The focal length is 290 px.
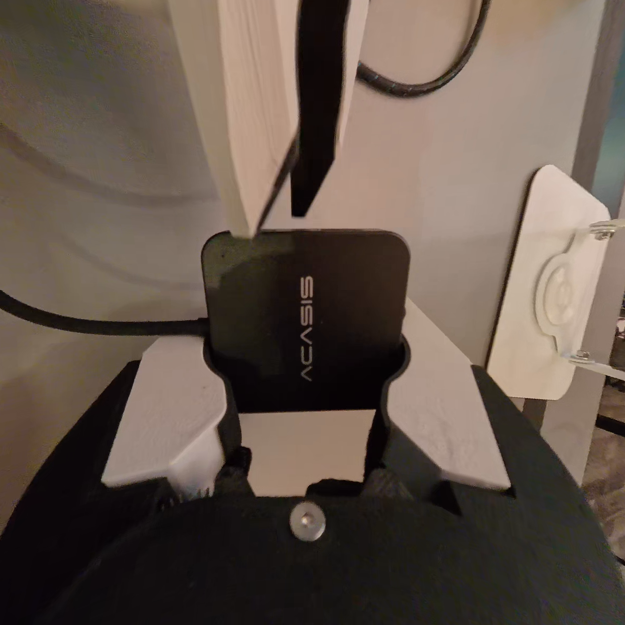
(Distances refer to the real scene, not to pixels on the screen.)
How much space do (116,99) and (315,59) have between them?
0.358 ft

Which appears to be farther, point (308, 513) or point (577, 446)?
point (577, 446)

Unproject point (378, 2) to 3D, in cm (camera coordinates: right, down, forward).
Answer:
(4.2, -19.7, 19.3)

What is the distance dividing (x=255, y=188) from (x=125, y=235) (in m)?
0.113

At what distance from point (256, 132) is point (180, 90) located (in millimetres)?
130

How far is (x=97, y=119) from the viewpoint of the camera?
0.445 feet

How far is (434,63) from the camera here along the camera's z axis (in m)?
0.218

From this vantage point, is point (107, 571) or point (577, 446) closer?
point (107, 571)

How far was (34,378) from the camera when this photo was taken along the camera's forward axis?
134 mm

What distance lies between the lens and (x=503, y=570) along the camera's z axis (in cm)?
4.4

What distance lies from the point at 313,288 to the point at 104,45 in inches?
6.09

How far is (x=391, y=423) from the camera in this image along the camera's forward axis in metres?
0.070

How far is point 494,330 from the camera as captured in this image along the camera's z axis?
0.286 m

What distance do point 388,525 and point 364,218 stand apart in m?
0.189

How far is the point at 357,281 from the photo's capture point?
88 mm

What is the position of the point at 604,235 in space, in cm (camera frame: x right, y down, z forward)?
(29.6, -7.7, 30.6)

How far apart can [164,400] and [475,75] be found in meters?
0.310

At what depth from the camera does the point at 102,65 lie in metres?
0.135

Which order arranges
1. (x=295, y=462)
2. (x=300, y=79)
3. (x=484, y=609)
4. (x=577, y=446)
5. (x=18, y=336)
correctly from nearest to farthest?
(x=484, y=609), (x=300, y=79), (x=18, y=336), (x=295, y=462), (x=577, y=446)

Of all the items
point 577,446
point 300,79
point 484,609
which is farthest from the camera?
point 577,446

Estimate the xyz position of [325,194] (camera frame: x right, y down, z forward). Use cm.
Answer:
(0.9, -7.5, 19.2)

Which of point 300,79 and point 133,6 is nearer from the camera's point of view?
point 133,6

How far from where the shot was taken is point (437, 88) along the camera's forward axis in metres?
0.215
